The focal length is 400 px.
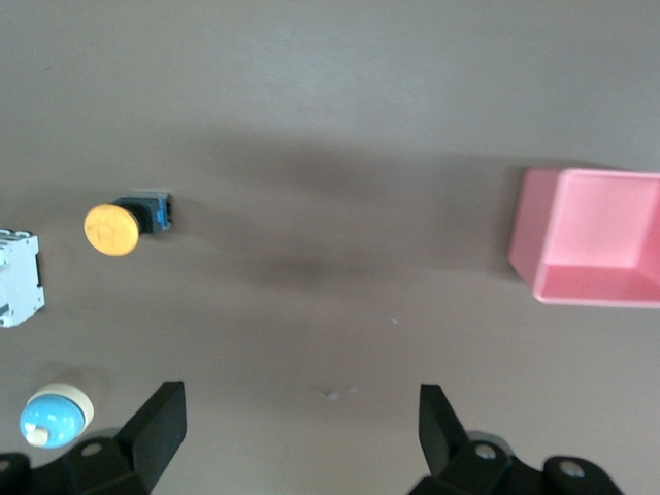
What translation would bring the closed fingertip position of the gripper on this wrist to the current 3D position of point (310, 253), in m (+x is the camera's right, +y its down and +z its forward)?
(-0.010, -0.056, 0.220)

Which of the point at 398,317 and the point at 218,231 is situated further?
the point at 398,317

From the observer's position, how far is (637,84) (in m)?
0.343

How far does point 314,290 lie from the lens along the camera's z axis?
395 mm

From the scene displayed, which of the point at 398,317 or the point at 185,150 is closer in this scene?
the point at 185,150

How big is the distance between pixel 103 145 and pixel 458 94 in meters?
0.313

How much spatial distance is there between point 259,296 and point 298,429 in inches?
6.60

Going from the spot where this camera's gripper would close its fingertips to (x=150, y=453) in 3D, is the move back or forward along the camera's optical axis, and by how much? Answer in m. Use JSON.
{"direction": "back", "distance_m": 0.044}

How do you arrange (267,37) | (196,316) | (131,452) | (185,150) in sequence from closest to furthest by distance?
(131,452) → (267,37) → (185,150) → (196,316)

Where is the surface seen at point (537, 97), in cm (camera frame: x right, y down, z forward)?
(17.9, -13.2, 34.5)

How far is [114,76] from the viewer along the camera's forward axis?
33.2cm

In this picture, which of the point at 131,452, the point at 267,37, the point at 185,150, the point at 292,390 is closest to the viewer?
the point at 131,452

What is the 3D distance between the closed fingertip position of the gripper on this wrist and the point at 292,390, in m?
0.285

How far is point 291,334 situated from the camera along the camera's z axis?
410 millimetres

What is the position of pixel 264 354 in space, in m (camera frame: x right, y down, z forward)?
(-0.071, 0.110, 0.416)

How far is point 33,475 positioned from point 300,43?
1.065ft

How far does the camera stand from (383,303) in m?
0.402

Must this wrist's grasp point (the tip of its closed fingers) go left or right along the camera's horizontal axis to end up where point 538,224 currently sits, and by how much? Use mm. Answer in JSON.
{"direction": "right", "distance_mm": 182}

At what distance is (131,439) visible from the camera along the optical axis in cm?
11.3

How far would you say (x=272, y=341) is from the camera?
16.23 inches

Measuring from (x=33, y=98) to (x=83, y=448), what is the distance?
13.71 inches

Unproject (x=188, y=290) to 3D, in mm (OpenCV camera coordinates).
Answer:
(-142, 41, 393)

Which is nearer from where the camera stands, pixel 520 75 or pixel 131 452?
pixel 131 452

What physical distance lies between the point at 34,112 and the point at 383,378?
413 mm

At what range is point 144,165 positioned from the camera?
355 mm

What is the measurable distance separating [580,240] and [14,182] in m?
0.531

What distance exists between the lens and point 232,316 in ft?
1.319
